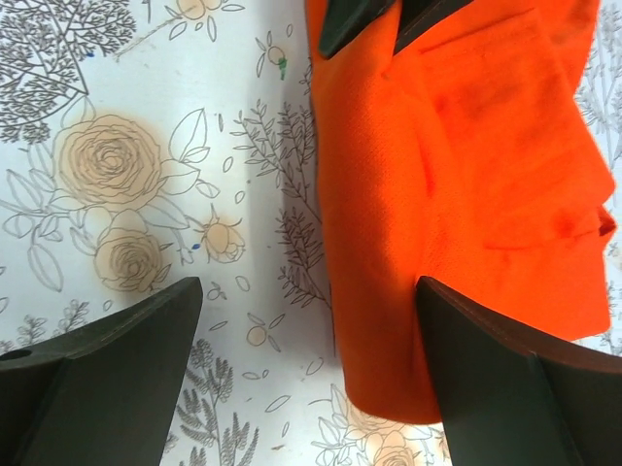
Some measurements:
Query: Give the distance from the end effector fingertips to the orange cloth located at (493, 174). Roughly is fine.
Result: 13 centimeters
